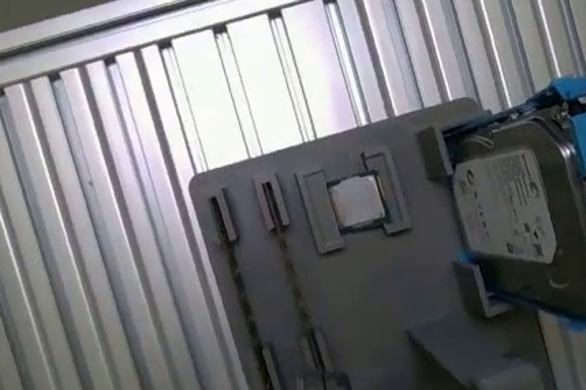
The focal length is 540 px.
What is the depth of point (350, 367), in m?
0.37
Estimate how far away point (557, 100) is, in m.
0.23
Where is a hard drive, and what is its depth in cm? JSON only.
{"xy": [542, 205], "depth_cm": 25.6}
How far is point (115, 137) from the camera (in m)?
0.37
